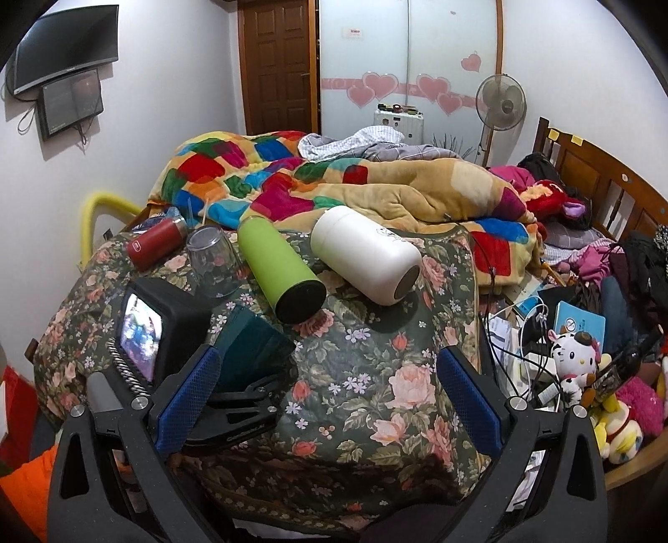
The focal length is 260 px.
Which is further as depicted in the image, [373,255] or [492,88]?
[492,88]

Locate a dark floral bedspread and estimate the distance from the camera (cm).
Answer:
(375, 376), 26.0 cm

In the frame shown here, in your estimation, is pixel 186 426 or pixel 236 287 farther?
pixel 236 287

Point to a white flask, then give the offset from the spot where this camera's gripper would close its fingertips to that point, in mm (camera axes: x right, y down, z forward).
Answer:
(368, 255), offset (46, -61, 158)

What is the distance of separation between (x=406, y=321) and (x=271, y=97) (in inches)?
113.81

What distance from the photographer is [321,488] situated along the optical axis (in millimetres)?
251

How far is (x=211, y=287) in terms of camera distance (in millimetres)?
335

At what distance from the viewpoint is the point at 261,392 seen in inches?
7.72

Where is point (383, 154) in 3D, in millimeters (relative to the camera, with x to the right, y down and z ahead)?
(192, -405, 775)

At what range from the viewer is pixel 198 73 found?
1552 mm

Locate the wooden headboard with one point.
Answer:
(597,176)

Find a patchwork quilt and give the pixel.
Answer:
(259, 176)

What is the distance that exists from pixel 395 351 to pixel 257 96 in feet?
9.82

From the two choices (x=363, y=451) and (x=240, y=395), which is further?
(x=363, y=451)

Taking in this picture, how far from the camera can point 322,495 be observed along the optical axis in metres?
0.25

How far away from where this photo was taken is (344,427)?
22.1 cm

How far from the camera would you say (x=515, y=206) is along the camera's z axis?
0.58m

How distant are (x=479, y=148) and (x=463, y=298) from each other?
180.2 cm

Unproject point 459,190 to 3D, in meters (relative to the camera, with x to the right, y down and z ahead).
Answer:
(0.355, -0.227, 0.592)

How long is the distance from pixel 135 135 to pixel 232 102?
1.53 m

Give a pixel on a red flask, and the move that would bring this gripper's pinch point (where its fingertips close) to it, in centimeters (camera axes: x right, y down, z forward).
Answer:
[156, 242], offset (-30.4, -9.7, 25.9)

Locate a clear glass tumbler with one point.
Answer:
(213, 259)

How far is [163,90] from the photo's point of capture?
4.070 ft
